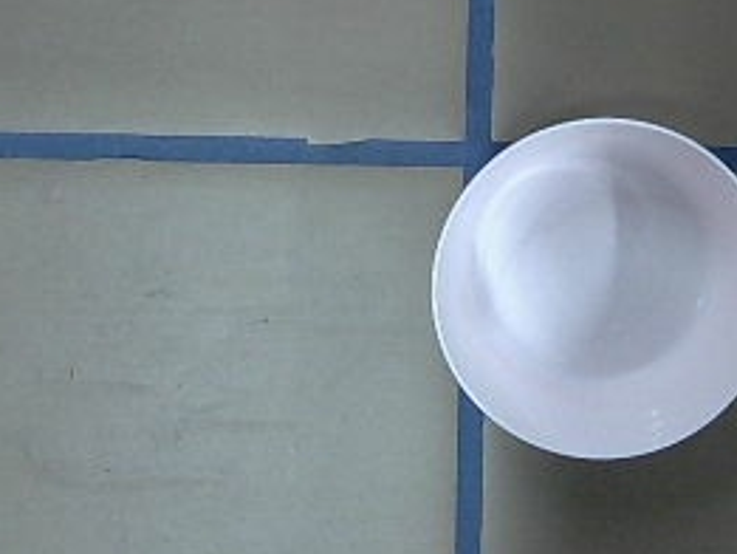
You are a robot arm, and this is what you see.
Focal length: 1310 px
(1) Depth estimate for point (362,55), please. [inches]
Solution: About 19.3 in
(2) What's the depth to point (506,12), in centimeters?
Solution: About 48.2 cm
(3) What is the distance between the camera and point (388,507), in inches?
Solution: About 20.6 in
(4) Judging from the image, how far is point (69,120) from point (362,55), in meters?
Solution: About 0.113 m
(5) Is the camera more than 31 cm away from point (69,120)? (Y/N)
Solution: Y
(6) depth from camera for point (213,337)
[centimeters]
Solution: About 51.8 cm
